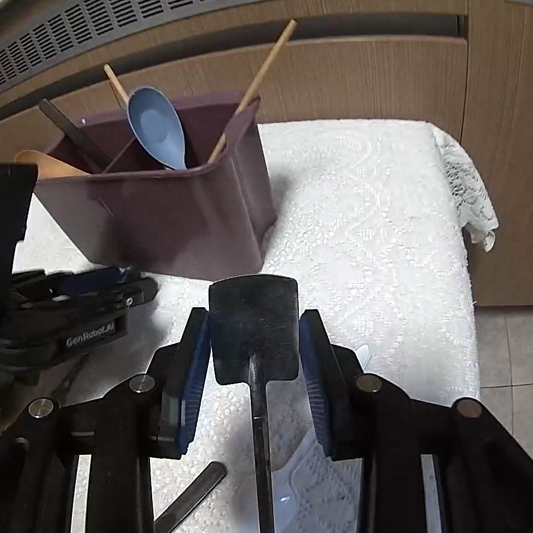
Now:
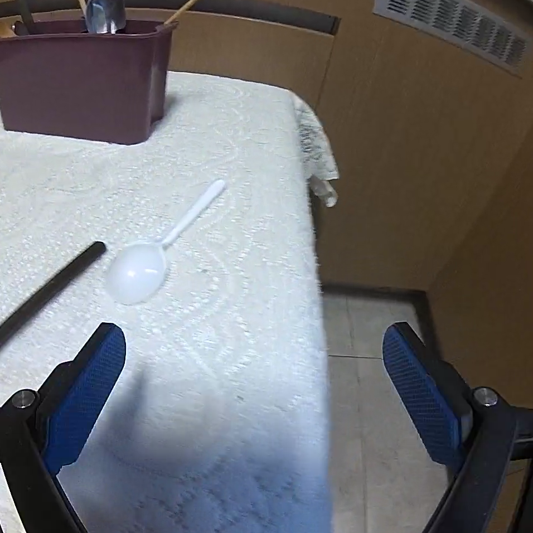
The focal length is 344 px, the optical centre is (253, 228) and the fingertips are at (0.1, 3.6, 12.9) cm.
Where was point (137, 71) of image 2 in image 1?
[213, 209]
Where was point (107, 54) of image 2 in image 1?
[171, 194]
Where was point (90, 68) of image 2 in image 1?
[160, 207]
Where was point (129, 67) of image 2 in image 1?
[202, 207]
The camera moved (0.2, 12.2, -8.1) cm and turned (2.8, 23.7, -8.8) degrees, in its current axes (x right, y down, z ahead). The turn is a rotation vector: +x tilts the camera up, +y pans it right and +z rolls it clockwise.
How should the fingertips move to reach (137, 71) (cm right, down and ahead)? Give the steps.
Same point in image 1: (213, 209)
Lens distortion: too large to triangulate
Estimated depth ≈ 25.6 cm
Right of the camera ≈ -9.8 cm
Down from the camera ≈ -13.2 cm
From the fingertips = (right, down, depth) − fingertips = (-9.8, -13.2, 25.6) − (0.1, 3.6, 12.9) = (-9.9, -16.8, 12.7) cm
Would the fingertips close on that exact spot? no
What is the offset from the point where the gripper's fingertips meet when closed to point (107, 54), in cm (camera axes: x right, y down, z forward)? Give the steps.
Same point in image 1: (171, 194)
Lens distortion: too large to triangulate
Estimated depth ≈ 24.0 cm
Right of the camera ≈ -12.2 cm
Down from the camera ≈ -14.4 cm
From the fingertips = (right, down, depth) − fingertips = (-12.2, -14.4, 24.0) − (0.1, 3.6, 12.9) = (-12.3, -18.0, 11.1) cm
Would the fingertips close on that exact spot? no
